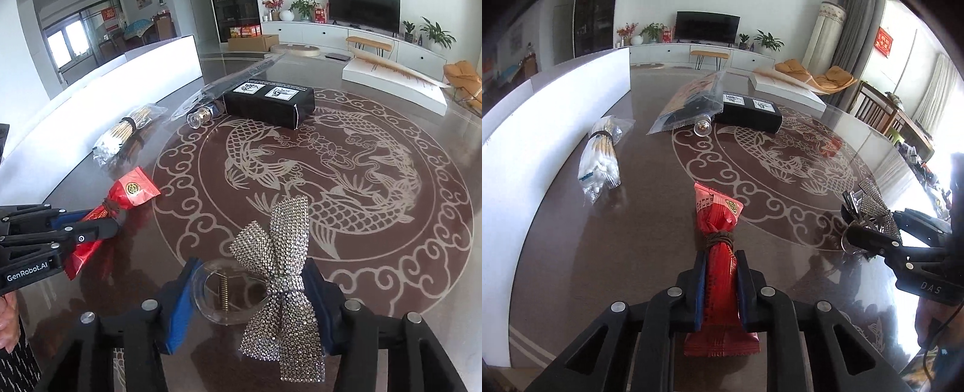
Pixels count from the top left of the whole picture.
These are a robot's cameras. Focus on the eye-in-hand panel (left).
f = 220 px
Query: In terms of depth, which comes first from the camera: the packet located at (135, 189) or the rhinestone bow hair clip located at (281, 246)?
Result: The rhinestone bow hair clip.
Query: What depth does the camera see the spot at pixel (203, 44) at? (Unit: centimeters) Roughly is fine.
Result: 358 cm.
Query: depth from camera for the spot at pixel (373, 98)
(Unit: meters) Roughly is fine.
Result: 0.28 m.
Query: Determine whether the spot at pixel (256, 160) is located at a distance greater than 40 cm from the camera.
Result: Nope.
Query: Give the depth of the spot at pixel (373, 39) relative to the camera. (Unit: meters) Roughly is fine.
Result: 1.71 m.
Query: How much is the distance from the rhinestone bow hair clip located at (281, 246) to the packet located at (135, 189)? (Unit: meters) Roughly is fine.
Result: 0.14 m.
